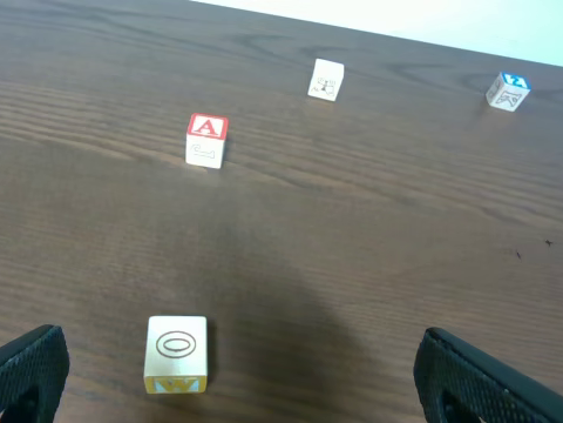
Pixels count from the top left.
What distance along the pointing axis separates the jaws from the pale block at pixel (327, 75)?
13.5 in

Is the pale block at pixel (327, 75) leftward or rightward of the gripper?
right

